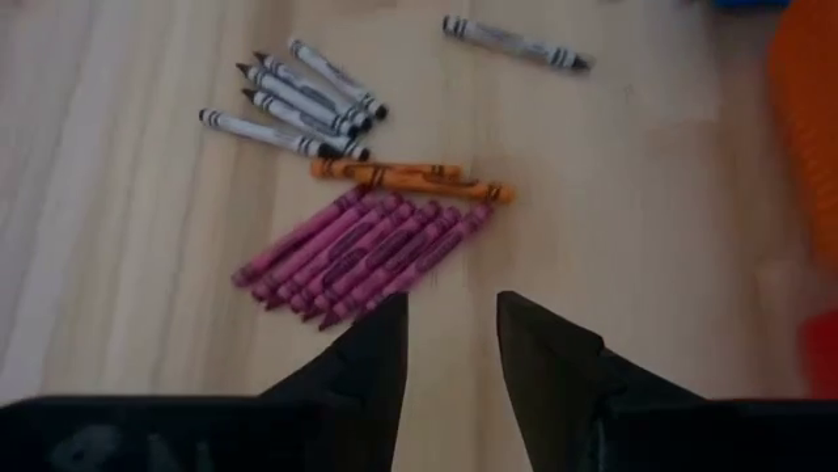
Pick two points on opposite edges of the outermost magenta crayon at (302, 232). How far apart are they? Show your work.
Actual span ≈ 8.5 cm
Edges: (234, 284), (363, 188)
Span in the image = √((363 − 234)² + (284 − 188)²) = 161 px
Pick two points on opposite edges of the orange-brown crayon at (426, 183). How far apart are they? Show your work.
Actual span ≈ 11.2 cm
Edges: (310, 166), (514, 196)
Span in the image = √((514 − 310)² + (196 − 166)²) = 206 px
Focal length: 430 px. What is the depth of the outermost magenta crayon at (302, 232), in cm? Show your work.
Distance from the camera = focal length × actual span ÷ span in the image = 430 × 8.5 ÷ 161 = 22.7 cm
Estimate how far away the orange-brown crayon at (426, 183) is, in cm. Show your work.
Distance from the camera = focal length × actual span ÷ span in the image = 430 × 11.2 ÷ 206 = 23.4 cm
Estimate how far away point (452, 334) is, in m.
0.211
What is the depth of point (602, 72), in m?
0.243
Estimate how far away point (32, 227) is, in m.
0.248
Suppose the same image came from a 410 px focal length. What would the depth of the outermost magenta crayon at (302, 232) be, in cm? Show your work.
Distance from the camera = focal length × actual span ÷ span in the image = 410 × 8.5 ÷ 161 = 21.6 cm
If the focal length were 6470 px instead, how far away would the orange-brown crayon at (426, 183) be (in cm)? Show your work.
Distance from the camera = focal length × actual span ÷ span in the image = 6470 × 11.2 ÷ 206 = 351.8 cm
